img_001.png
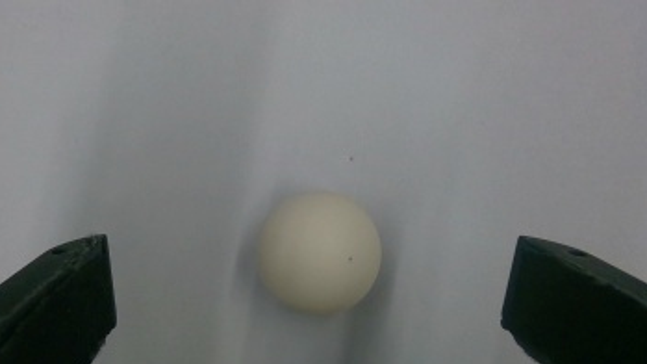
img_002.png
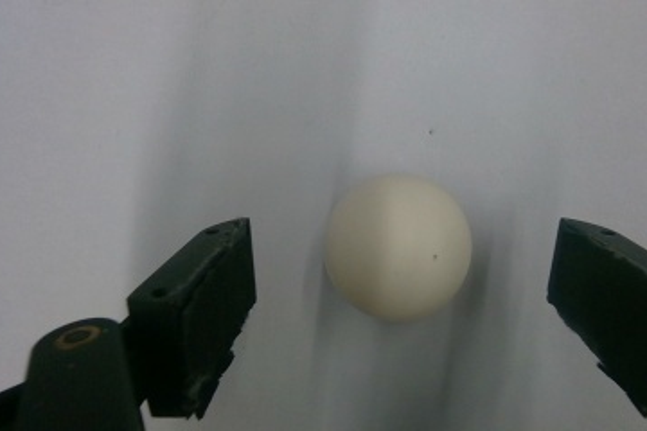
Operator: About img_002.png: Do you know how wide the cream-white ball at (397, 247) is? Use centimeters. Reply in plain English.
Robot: Probably around 3.8 cm.
